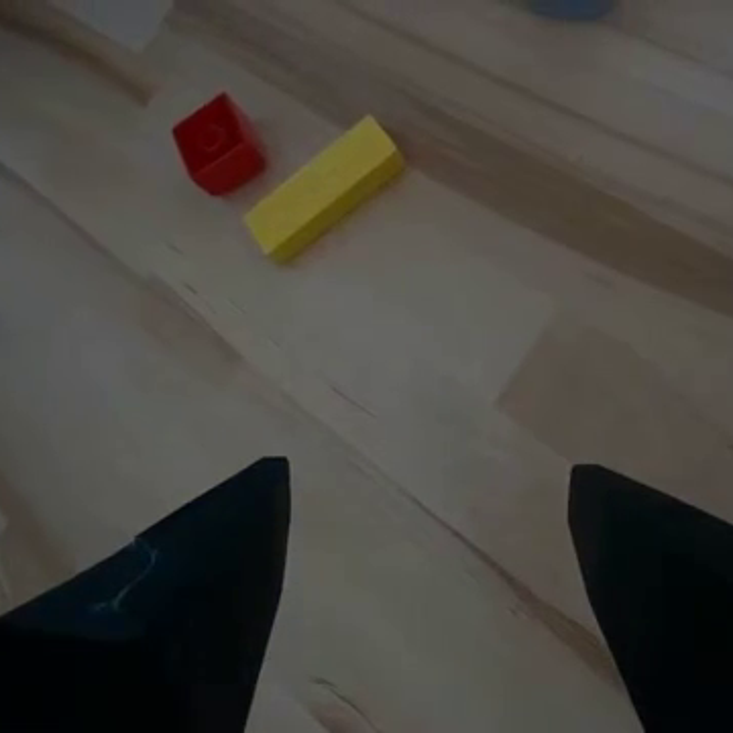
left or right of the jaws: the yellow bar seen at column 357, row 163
I'm going with left.
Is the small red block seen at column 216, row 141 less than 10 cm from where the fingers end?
No
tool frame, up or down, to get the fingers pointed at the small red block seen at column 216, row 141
Move the gripper up.
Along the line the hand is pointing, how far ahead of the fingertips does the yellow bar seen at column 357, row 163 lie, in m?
Close to 0.197 m.
